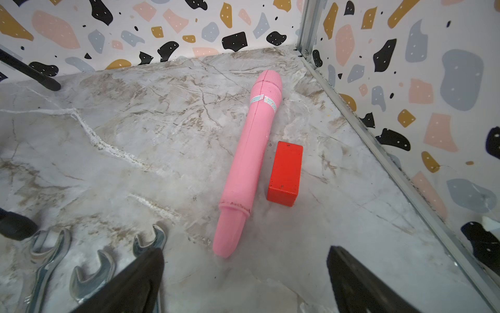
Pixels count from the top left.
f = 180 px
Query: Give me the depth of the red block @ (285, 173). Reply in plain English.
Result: Somewhere near 176 millimetres.
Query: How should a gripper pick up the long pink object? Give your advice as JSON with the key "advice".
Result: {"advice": "Grip it across its narrow width near the middle, so it stays balanced, and lift gently."}
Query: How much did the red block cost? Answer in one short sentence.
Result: I can't tell the red block's price from a photo.
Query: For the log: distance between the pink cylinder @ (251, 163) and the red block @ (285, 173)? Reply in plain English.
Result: The distance is about 35 millimetres.
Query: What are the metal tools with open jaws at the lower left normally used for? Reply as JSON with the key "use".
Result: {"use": "gripping and turning nuts and bolts"}
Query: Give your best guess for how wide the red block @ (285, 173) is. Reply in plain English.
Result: Maybe 28 millimetres.
